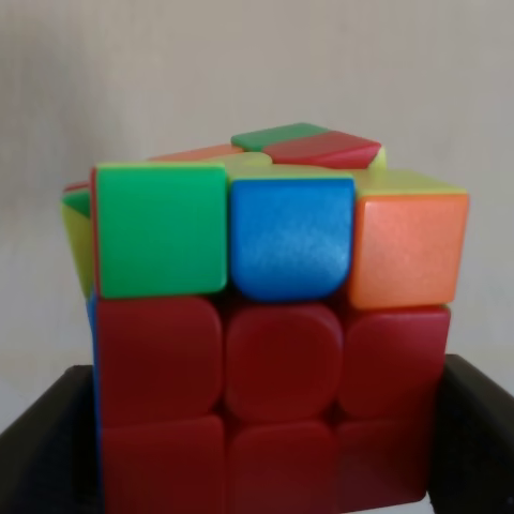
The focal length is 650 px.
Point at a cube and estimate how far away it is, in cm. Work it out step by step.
Position in the image: (160, 218)
Edge pixels: (94, 232), (226, 226)
Span in the image = √((226 − 94)² + (232 − 226)²) = 132 px
True span ≈ 1.6 cm
Depth = focal length × true span / span in the image = 650 × 1.6 / 132 = 7.9 cm
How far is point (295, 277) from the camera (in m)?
0.09
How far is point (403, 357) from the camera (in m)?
0.10
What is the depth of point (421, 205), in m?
0.09
